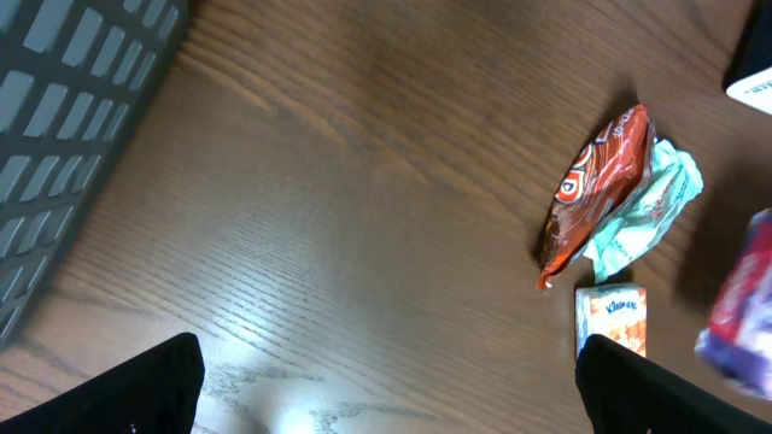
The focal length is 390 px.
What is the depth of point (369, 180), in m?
0.316
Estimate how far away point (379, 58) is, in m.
0.308
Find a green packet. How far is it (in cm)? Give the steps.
Position in the image: (629, 233)
Edge pixels: (597, 281), (687, 155)
Span in the image = sqrt((687 - 597)^2 + (281 - 155)^2) = 155 px
Physical span ≈ 12.4 cm
Distance = focal length * physical span / span in the image = 390 * 12.4 / 155 = 31.2 cm
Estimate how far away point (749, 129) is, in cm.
35.4
